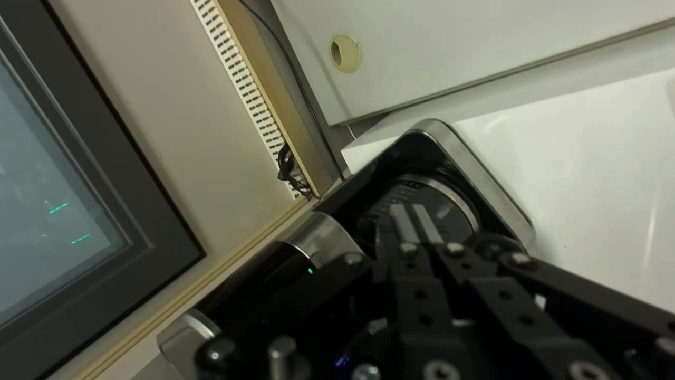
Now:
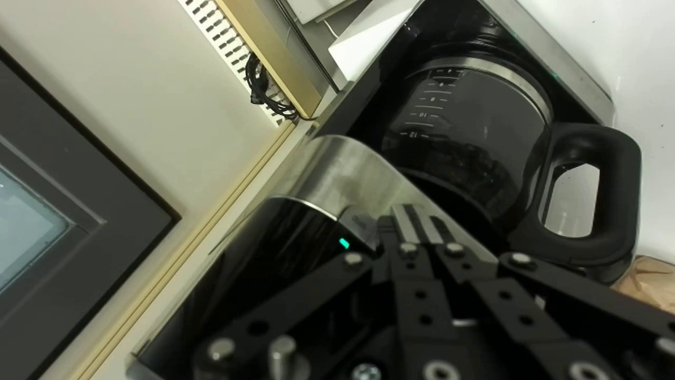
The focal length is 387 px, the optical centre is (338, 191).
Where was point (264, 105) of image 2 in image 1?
[287, 182]
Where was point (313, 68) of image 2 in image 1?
[329, 160]
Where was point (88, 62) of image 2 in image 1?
[171, 131]
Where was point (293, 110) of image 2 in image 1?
[308, 188]
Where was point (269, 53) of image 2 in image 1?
[298, 144]
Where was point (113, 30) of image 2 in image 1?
[193, 113]
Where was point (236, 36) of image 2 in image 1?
[277, 129]
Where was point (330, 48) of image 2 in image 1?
[342, 150]
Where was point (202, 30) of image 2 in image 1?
[253, 121]
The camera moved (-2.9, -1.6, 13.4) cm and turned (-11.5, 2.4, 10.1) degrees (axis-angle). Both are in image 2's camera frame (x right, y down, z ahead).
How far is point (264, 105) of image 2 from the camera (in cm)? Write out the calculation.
Same point in image 1: (287, 182)
Lens distortion: small
Corrected for the turn = (287, 182) rotated by (11.5, -2.4, -10.1) degrees = (261, 114)
Parallax in y = 114 - 105 = 9 px, too small to triangulate
Depth by eye ≈ 56.4 cm
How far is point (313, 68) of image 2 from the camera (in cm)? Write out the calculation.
Same point in image 1: (329, 160)
Lens distortion: small
Corrected for the turn = (329, 160) rotated by (11.5, -2.4, -10.1) degrees = (300, 83)
Parallax in y = 83 - 68 = 15 px
Pixels from centre = 83 - 191 = -108 px
Depth = (focal length · move down - pixels from centre · move ahead) / parallax = (387 · (-1.6) - (-108) · 13.4) / 15 = (-619.2 - (-1447.2)) / 15 = 828 / 15 = 55.2 cm
